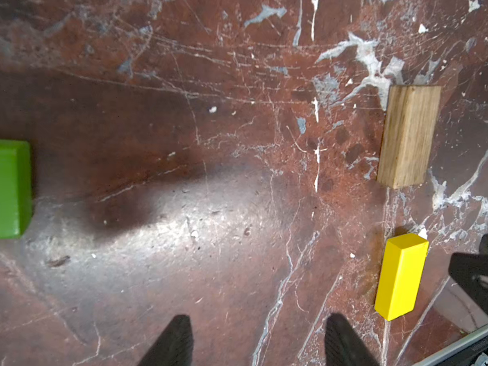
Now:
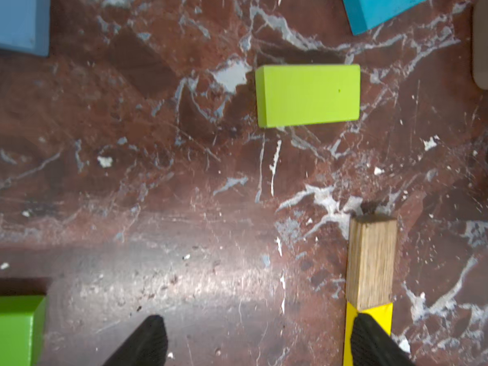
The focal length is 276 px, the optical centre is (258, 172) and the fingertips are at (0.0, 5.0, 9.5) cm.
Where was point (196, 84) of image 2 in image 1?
out of view
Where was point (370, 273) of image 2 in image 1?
[410, 148]
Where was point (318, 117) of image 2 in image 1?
out of view
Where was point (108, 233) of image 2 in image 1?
[111, 60]
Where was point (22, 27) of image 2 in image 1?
out of view
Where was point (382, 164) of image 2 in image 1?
[427, 21]
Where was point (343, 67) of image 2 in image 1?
out of view
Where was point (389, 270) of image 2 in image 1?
[427, 145]
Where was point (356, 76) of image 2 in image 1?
out of view
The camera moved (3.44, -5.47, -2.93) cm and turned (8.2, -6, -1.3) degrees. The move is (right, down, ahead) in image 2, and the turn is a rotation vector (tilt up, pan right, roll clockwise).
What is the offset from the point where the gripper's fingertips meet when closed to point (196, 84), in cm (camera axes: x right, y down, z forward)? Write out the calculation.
Same point in image 1: out of view, so can't triangulate
Depth: about 14.7 cm
Right of the camera: about -3.3 cm
Down from the camera: about -4.4 cm
From the fingertips = (right, down, depth) - fingertips = (-3.3, -4.4, 14.7) - (0.0, 5.0, 9.5) = (-3.3, -9.4, 5.2) cm
Between the fingers? no
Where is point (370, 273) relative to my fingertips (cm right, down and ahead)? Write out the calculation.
Same point in image 1: (410, 148)
Lens distortion: small, but non-square pixels can throw off triangulation
Depth: about 18.9 cm
Right of the camera: about 7.7 cm
Down from the camera: about 6.5 cm
From the fingertips = (right, down, depth) - fingertips = (7.7, 6.5, 18.9) - (0.0, 5.0, 9.5) = (7.7, 1.5, 9.4) cm
Between the fingers? no
